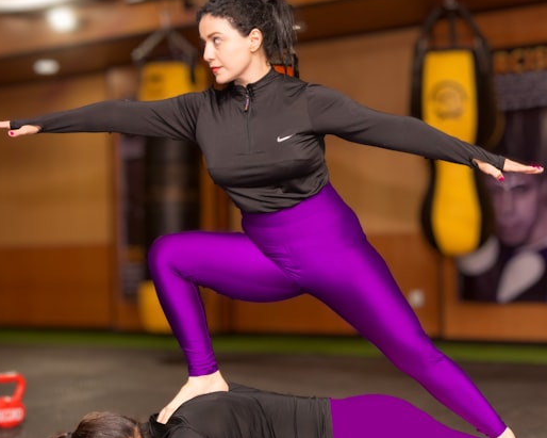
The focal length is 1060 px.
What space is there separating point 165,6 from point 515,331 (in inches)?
138

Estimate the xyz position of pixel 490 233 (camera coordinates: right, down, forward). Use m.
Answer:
(1.27, 0.09, 6.17)

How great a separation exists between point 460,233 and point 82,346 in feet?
12.0

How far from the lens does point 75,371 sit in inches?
269

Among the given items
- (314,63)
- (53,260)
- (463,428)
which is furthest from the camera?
(53,260)

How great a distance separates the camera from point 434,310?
7925mm

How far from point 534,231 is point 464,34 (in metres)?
1.53

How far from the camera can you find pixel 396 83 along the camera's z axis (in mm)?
8075

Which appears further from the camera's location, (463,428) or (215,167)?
(463,428)

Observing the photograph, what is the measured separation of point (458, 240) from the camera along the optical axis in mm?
6133

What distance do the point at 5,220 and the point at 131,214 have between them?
1929 mm

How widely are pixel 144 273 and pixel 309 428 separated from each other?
4973mm

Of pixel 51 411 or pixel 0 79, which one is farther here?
pixel 0 79

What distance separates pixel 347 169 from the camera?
27.6 feet

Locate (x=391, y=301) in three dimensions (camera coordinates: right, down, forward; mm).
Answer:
(327, 227, 2938)

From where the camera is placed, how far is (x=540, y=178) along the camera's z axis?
24.4 feet

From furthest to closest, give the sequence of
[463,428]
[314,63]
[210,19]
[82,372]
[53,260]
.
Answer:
[53,260]
[314,63]
[82,372]
[463,428]
[210,19]

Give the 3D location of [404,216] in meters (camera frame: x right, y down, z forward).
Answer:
(1.01, -0.02, 8.08)

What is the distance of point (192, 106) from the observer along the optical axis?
302 cm

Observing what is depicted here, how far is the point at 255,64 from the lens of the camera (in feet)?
9.60

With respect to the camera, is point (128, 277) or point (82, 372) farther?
point (128, 277)

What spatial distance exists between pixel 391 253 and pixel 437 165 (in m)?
2.12

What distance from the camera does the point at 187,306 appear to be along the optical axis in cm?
314
